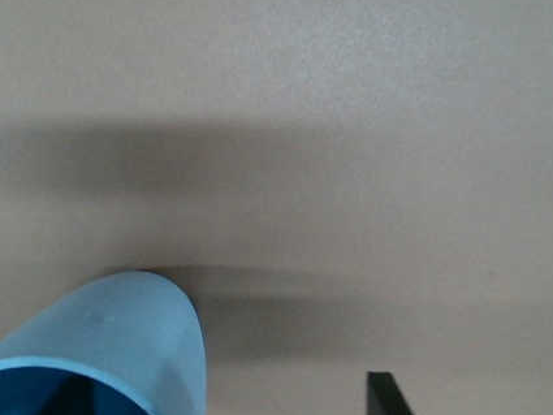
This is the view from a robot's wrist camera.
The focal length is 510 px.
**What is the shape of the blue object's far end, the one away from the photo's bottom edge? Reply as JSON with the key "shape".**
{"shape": "rounded"}

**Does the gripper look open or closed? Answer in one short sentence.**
It's hard to tell, because too little of the gripper is clearly in view.

**The spot at pixel <124, 345> or point <134, 269>: which one is nearer the camera?**
the spot at pixel <124, 345>

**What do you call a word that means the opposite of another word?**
An antonym

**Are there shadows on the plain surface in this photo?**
Yes, soft dark ones.

